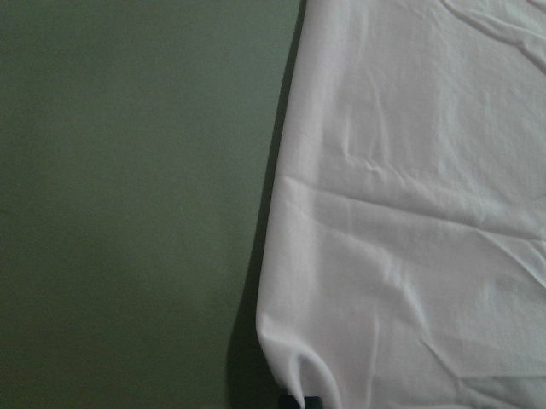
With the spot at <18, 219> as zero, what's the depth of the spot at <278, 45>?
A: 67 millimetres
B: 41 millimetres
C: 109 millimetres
B

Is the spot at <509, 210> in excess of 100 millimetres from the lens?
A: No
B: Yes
B

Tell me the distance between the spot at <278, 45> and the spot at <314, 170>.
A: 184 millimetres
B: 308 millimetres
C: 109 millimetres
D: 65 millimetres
D

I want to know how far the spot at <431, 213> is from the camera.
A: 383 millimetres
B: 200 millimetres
B

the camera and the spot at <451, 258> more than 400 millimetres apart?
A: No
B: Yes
A

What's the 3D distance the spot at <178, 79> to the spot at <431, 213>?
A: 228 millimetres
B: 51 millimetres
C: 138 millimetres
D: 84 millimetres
C

